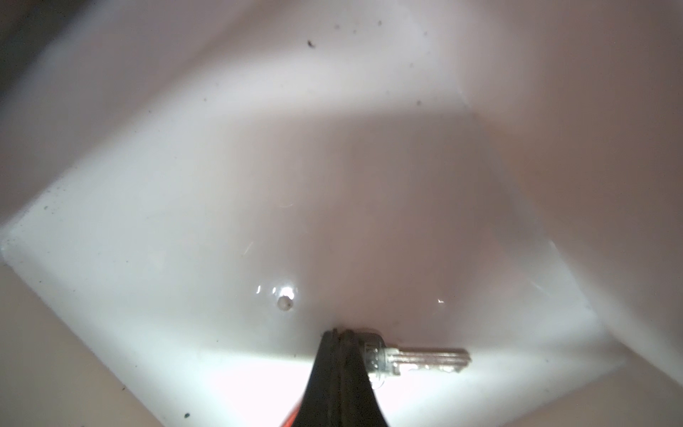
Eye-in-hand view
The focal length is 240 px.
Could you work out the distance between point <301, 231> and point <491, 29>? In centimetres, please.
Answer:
about 8.7 cm
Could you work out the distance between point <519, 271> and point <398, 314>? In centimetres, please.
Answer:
about 4.6 cm
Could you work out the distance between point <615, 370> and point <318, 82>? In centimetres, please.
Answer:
about 14.8 cm
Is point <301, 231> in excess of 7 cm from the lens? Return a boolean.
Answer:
true
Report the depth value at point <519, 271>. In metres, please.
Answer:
about 0.087 m
